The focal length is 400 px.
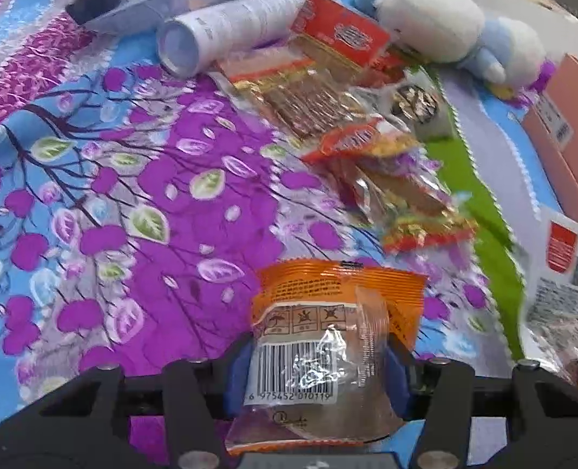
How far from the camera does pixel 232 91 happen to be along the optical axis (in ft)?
1.036

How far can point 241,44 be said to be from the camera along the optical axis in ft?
1.148

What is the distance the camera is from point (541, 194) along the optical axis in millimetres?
333

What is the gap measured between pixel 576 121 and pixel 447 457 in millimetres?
407

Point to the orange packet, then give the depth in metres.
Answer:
(326, 334), 0.127 metres

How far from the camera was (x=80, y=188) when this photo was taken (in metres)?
0.218

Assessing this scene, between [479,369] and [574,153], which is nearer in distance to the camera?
[479,369]

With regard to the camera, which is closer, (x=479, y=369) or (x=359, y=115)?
(x=479, y=369)

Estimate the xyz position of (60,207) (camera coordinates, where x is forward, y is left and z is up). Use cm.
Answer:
(20.8, 13.3, 1.6)

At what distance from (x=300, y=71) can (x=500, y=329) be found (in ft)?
0.873

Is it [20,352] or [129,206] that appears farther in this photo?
[129,206]

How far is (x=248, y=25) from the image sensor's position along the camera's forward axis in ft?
1.138

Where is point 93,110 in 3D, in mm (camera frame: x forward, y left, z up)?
(254, 139, 88)

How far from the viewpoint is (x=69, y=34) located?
335mm

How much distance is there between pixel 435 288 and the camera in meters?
0.229

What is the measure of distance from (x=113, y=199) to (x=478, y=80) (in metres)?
0.479

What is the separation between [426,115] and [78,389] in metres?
0.331

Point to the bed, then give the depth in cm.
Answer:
(48, 210), 20.4 cm

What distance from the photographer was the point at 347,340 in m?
0.127
